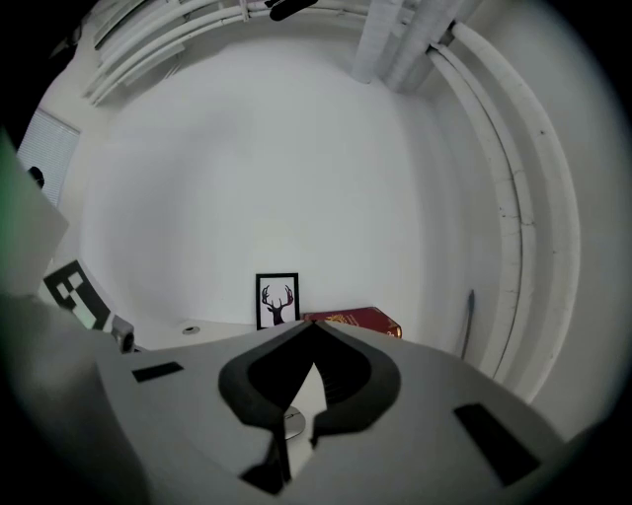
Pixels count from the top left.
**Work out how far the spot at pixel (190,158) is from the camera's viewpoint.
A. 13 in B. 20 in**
B. 20 in

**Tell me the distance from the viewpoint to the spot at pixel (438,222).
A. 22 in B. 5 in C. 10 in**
A. 22 in

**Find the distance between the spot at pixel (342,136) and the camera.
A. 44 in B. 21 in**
B. 21 in

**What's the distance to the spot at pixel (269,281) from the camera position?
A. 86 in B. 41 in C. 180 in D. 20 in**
D. 20 in

